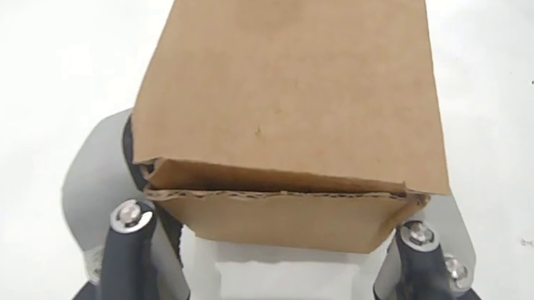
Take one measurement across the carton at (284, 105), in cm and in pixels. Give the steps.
Physical size ≈ 8.2 cm
Endpoints: (137, 96), (440, 116)
Size in pixels = √((440 − 137)² + (116 − 96)²) = 304 px
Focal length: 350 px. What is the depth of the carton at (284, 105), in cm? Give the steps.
Depth = focal length × physical size ÷ size in pixels = 350 × 8.2 ÷ 304 = 9.4 cm
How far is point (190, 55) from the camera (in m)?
0.103
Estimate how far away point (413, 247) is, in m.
0.086
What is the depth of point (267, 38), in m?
0.106
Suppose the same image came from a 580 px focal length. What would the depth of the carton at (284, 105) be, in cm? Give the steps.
Depth = focal length × physical size ÷ size in pixels = 580 × 8.2 ÷ 304 = 15.6 cm
